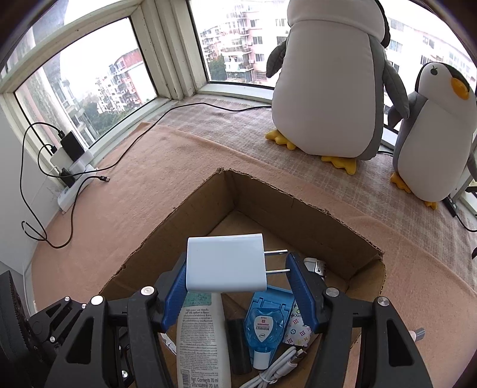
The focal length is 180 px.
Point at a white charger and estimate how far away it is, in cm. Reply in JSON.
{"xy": [221, 263], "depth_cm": 10.1}
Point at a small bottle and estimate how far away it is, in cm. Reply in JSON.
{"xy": [264, 325], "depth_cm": 12.0}
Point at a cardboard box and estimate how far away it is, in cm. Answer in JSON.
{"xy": [232, 202], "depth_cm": 20.5}
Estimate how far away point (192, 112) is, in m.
0.392
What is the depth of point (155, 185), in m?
0.266
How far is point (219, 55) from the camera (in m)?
0.361
